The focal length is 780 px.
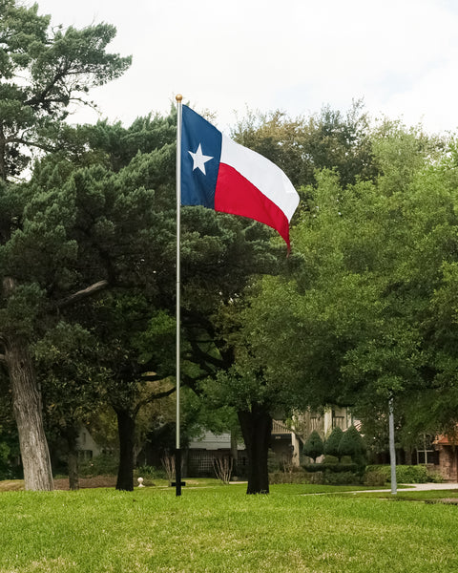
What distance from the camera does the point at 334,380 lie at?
2542 cm

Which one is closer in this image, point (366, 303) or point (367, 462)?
point (366, 303)

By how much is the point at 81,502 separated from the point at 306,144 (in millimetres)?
26164

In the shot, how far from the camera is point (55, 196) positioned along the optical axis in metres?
22.6

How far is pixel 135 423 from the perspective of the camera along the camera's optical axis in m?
48.1

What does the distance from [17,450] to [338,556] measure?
4387 cm

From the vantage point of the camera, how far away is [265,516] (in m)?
13.9

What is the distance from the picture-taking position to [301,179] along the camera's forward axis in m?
36.8

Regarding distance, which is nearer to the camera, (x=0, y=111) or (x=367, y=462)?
(x=0, y=111)

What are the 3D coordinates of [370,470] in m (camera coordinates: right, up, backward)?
(9.20, -11.93, -50.84)

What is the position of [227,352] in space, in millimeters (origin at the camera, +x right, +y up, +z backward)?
(-60, -2765, -32656)

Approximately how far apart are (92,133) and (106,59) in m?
3.72

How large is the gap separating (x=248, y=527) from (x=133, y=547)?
2.10 meters

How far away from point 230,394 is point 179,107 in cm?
1527

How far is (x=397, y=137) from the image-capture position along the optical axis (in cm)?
3541

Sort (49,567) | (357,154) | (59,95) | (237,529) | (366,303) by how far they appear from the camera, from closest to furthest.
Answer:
(49,567)
(237,529)
(366,303)
(59,95)
(357,154)

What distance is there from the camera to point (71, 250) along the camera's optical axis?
22.6m

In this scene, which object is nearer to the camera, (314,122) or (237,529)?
(237,529)

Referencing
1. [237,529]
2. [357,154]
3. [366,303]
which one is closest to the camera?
[237,529]

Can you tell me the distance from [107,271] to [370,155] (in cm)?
1740

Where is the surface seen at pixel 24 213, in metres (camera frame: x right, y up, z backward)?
(-5.98, 2.13, -22.89)

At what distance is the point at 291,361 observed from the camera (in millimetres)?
25047

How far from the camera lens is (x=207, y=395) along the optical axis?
3241 cm
